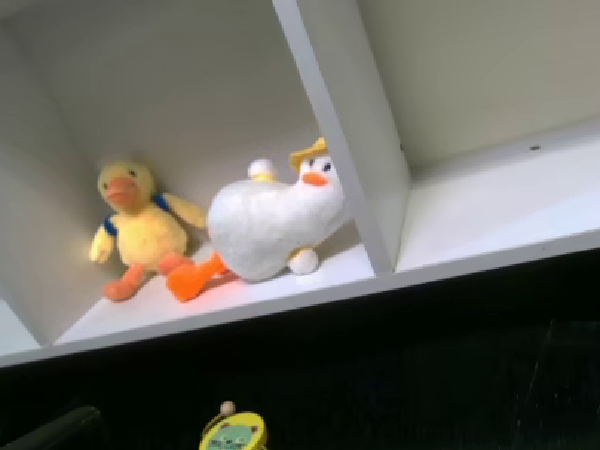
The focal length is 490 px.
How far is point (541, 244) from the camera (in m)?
0.29
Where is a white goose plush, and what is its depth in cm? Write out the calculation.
Pixel: (269, 223)
Edges: (236, 182), (269, 277)
Size in pixels = sqrt((269 - 236)**2 + (277 - 182)**2) = 101 px
Physical size ~ 7.5 cm
Distance from the camera = focal length * physical size / size in pixels = 490 * 7.5 / 101 = 36.4 cm
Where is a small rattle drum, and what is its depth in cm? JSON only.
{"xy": [225, 444], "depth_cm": 35.3}
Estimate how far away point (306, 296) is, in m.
0.34
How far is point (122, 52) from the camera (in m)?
0.45
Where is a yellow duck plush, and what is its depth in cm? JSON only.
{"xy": [141, 225], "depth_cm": 46.0}
